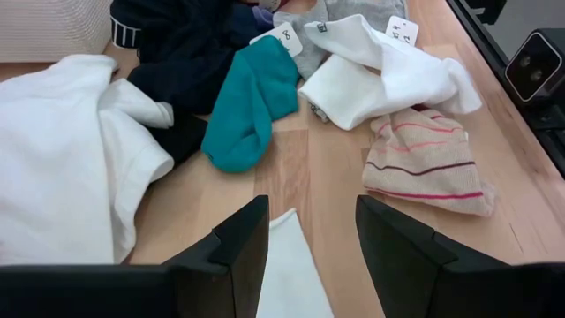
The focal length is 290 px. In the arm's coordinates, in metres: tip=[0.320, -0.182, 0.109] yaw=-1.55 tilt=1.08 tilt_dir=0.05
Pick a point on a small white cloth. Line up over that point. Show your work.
Small white cloth: at (287, 264)
Where the gripper would land: (310, 291)
Error right in the image ≈ -0.015 m
Error up in the image ≈ 0.017 m
Image right, in the arm's axes = (cos(yaw), sin(yaw)) = (cos(-1.55), sin(-1.55)) = (0.021, -1.000)
Image up, in the arm's axes = (-sin(yaw), cos(yaw)) = (1.000, 0.021)
Move = error right × image right + error up × image up = -0.015 × (0.021, -1.000) + 0.017 × (1.000, 0.021) = (0.017, 0.015) m
Goal = tip + move = (0.320, -0.182) + (0.017, 0.015) = (0.337, -0.167) m
Length of the move = √(0.017² + 0.015²) = 0.023 m
Already lined up (within 0.02 m)? 0.023 ≥ 0.02, so no
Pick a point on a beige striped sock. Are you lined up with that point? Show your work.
Beige striped sock: at (424, 163)
Where the gripper would land: (310, 291)
Error right in the image ≈ 0.087 m
Error up in the image ≈ 0.077 m
Image right, in the arm's axes = (cos(yaw), sin(yaw)) = (cos(-1.55), sin(-1.55)) = (0.021, -1.000)
Image up, in the arm's axes = (-sin(yaw), cos(yaw)) = (1.000, 0.021)
Move = error right × image right + error up × image up = 0.087 × (0.021, -1.000) + 0.077 × (1.000, 0.021) = (0.079, -0.085) m
Goal = tip + move = (0.320, -0.182) + (0.079, -0.085) = (0.399, -0.267) m
Length of the move = √(0.079² + (-0.085)²) = 0.116 m
Lined up (within 0.02 m)? 0.116 ≥ 0.02, so no
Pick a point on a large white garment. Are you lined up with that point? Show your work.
Large white garment: at (61, 159)
Where the gripper would land: (310, 291)
Error right in the image ≈ -0.171 m
Error up in the image ≈ 0.077 m
Image right, in the arm's axes = (cos(yaw), sin(yaw)) = (cos(-1.55), sin(-1.55)) = (0.021, -1.000)
Image up, in the arm's axes = (-sin(yaw), cos(yaw)) = (1.000, 0.021)
Move = error right × image right + error up × image up = -0.171 × (0.021, -1.000) + 0.077 × (1.000, 0.021) = (0.073, 0.173) m
Goal = tip + move = (0.320, -0.182) + (0.073, 0.173) = (0.393, -0.009) m
Length of the move = √(0.073² + 0.173²) = 0.188 m
Lined up (within 0.02 m)? 0.188 ≥ 0.02, so no
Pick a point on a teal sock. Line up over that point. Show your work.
Teal sock: at (247, 105)
Where the gripper would land: (310, 291)
Error right in the image ≈ -0.048 m
Error up in the image ≈ 0.152 m
Image right, in the arm's axes = (cos(yaw), sin(yaw)) = (cos(-1.55), sin(-1.55)) = (0.021, -1.000)
Image up, in the arm's axes = (-sin(yaw), cos(yaw)) = (1.000, 0.021)
Move = error right × image right + error up × image up = -0.048 × (0.021, -1.000) + 0.152 × (1.000, 0.021) = (0.151, 0.051) m
Goal = tip + move = (0.320, -0.182) + (0.151, 0.051) = (0.471, -0.131) m
Length of the move = √(0.151² + 0.051²) = 0.159 m
Already lined up (within 0.02 m)? 0.159 ≥ 0.02, so no
